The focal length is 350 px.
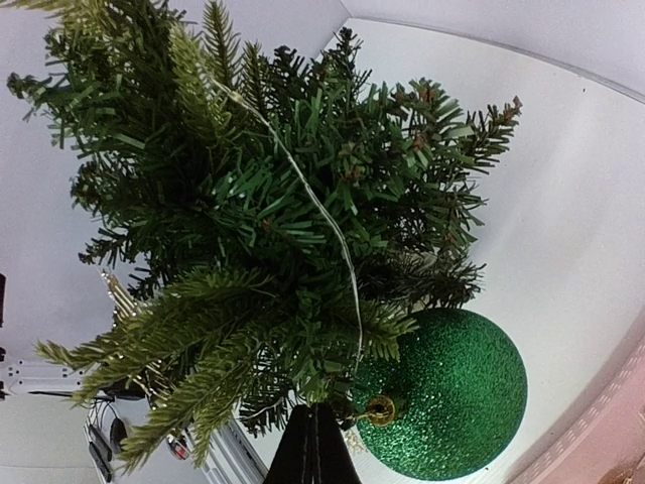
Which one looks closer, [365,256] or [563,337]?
[365,256]

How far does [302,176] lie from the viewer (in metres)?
0.115

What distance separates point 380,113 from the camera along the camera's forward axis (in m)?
0.103

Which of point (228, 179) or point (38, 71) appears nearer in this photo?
point (228, 179)

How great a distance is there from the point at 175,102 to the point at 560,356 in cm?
38.1

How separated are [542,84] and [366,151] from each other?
42.2cm

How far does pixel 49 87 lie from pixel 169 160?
5.4 cm

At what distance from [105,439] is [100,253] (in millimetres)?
897

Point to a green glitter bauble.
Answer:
[447,399]

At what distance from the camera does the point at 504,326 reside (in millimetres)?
323

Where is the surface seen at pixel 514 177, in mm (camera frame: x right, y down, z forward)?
(233, -76, 357)

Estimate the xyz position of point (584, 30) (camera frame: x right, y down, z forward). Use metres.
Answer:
(0.325, -0.257, 0.276)

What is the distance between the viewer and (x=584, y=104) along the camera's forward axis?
318 millimetres

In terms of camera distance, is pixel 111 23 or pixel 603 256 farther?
pixel 603 256

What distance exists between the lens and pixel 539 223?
328 mm

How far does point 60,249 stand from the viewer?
0.519 meters

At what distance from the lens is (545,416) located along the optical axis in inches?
10.53

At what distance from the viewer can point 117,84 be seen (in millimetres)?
96
